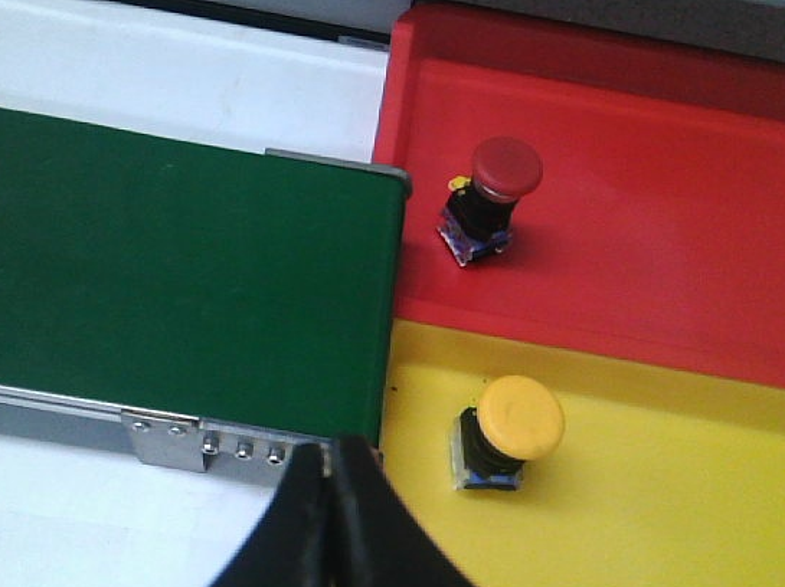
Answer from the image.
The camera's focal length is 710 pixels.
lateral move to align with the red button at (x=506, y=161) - Right: 9.1 centimeters
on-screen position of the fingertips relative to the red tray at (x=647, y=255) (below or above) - Below
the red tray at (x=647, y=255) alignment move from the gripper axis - Right: 19.6 centimeters / down: 5.7 centimeters
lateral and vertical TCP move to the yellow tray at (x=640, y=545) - Right: 15.3 centimeters / down: 16.8 centimeters
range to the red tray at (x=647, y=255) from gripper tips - 38.9 centimeters
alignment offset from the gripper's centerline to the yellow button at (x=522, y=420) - Right: 8.2 centimeters / down: 8.6 centimeters
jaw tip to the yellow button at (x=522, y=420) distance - 21.1 centimeters
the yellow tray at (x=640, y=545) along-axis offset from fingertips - 19.5 centimeters
